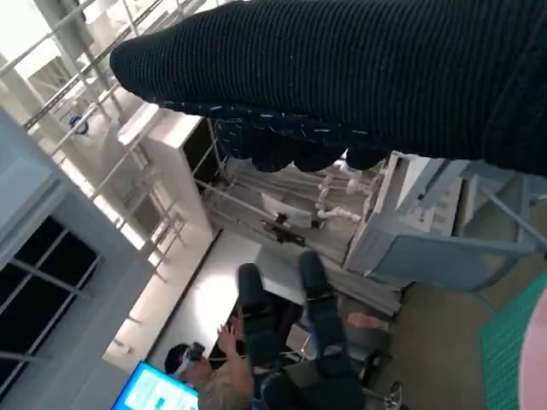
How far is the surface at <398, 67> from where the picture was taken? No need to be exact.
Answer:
62 mm.
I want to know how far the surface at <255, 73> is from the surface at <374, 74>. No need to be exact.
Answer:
24 mm.
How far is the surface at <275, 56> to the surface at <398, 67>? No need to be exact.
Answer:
24 mm.
